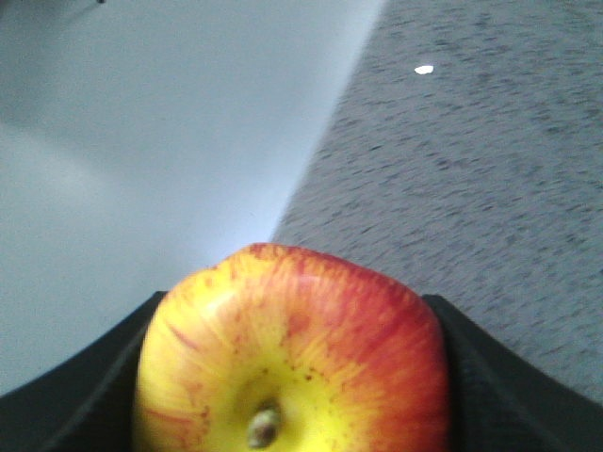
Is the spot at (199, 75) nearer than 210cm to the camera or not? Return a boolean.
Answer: True
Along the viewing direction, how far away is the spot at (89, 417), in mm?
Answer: 68
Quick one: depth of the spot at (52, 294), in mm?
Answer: 1156
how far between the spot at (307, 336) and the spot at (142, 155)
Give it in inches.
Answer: 41.6
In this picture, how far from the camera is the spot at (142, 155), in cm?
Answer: 106.2
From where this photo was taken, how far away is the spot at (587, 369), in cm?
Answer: 20.4
